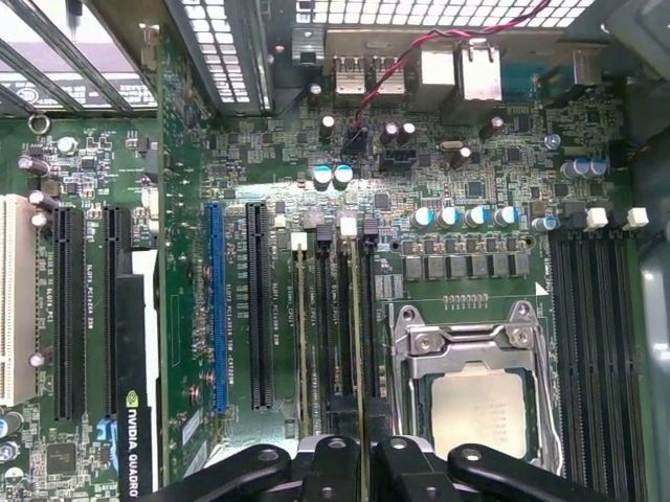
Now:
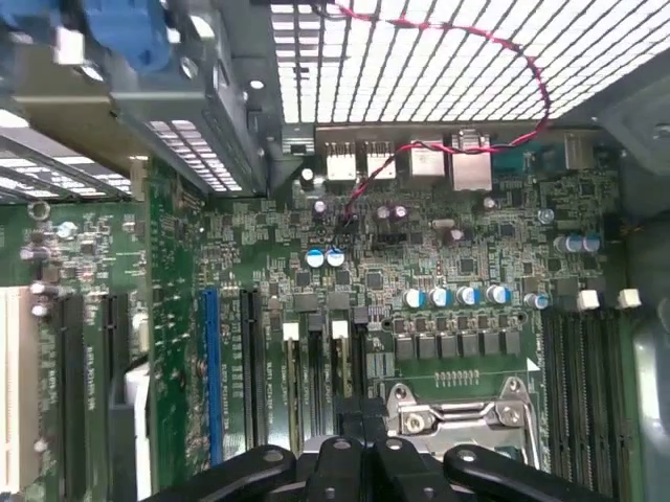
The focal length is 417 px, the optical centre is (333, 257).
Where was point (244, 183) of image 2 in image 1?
[253, 88]
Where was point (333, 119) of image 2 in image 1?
[344, 19]
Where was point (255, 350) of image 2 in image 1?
[262, 267]
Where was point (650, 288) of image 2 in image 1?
[657, 209]
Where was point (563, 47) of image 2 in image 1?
out of view
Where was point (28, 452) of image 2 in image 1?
[24, 368]
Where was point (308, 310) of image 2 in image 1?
[315, 228]
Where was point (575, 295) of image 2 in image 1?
[584, 213]
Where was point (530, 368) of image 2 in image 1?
[538, 293]
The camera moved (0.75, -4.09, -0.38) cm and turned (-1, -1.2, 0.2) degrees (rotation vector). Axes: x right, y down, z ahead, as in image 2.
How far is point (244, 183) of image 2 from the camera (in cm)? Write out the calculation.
Match in image 1: (253, 88)
Lens distortion: small
With the camera's turn undone = (253, 88) rotated by (1, 1.2, -0.2) degrees = (261, 80)
Shift in y = 80 - 183 = -103 px
Pixels from centre = 80 - 257 = -177 px
Depth = (focal length * move down - pixels from centre * move ahead) / shift = (417 * (-4.09) - (-177) * (-0.38)) / (-103) = (-1705.53 - 67.26) / (-103) = -1772.79 / (-103) = 17.2 cm
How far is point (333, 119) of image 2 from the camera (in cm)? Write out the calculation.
Match in image 1: (344, 19)
Lens distortion: small
With the camera's turn undone = (344, 19) rotated by (1, 1.2, -0.2) degrees = (352, 9)
Shift in y = 9 - 119 = -110 px
Pixels from centre = 9 - 257 = -248 px
Depth = (focal length * move down - pixels from centre * move ahead) / shift = (417 * (-4.09) - (-248) * (-0.38)) / (-110) = (-1705.53 - 94.24) / (-110) = -1799.77 / (-110) = 16.4 cm
